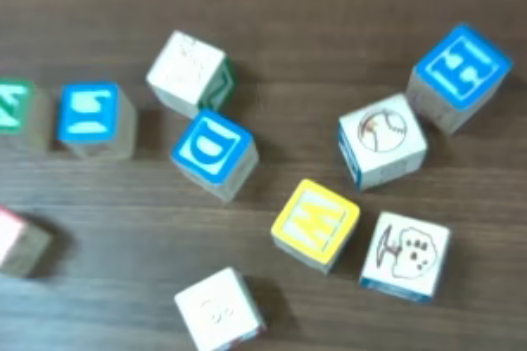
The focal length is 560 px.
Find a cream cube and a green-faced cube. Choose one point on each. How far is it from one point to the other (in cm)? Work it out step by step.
Cream cube: pixel (382, 144), depth ≈ 25.2 cm
Green-faced cube: pixel (18, 109), depth ≈ 30.0 cm
Difference in the image plane ≈ 18.1 cm
Depth difference = 30.0 - 25.2 = 4.8 cm
Distance = √(difference in the image plane² + depth difference²) = √(18.1² + 4.8²) = 18.7 cm
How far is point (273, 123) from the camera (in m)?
0.297
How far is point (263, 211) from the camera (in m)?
0.289
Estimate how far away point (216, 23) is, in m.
0.316
